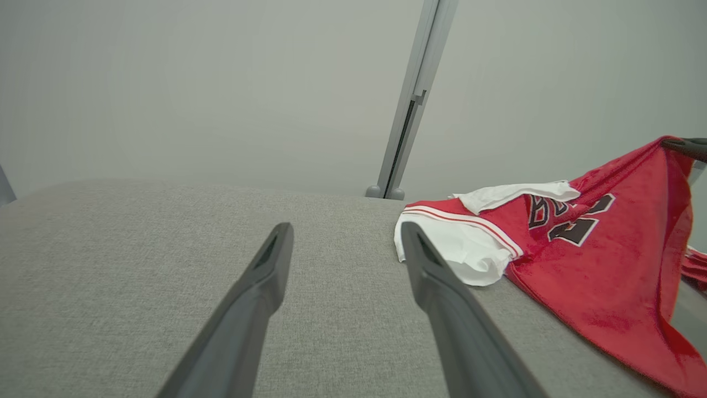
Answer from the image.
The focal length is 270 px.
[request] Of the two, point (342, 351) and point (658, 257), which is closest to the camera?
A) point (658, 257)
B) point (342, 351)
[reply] B) point (342, 351)
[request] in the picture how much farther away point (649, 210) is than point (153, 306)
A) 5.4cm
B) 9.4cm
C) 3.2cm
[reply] B) 9.4cm
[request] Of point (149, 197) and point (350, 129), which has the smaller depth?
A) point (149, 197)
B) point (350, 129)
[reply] A) point (149, 197)
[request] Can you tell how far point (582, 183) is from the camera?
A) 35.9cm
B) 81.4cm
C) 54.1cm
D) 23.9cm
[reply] A) 35.9cm
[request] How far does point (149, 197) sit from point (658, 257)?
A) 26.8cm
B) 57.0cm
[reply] B) 57.0cm
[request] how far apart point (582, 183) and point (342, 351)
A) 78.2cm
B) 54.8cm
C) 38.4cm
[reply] C) 38.4cm
